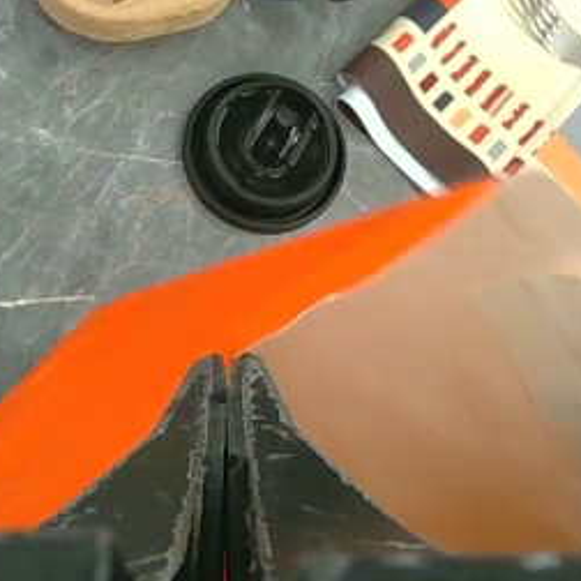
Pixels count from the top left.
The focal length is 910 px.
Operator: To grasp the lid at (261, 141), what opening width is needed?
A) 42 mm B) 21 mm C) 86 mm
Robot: C
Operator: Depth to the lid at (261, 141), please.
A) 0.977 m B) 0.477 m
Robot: B
